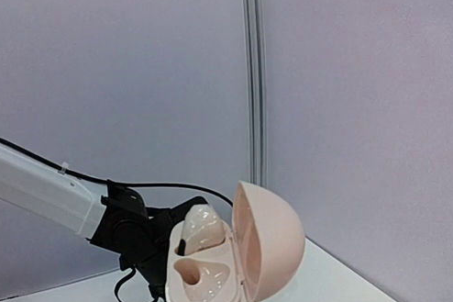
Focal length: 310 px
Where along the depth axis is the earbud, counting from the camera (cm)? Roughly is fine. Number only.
9

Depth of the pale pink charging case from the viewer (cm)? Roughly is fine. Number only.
8

